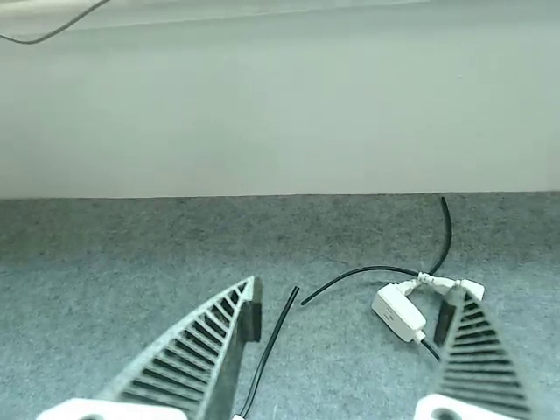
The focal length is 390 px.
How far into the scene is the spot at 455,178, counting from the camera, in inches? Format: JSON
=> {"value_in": 18.7}
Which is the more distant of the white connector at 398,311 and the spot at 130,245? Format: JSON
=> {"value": "spot at 130,245"}
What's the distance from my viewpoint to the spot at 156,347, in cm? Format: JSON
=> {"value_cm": 8.9}
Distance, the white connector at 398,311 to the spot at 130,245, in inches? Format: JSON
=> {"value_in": 12.5}
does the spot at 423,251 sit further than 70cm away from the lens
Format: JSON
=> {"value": false}
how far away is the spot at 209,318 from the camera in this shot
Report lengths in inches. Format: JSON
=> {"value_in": 4.1}
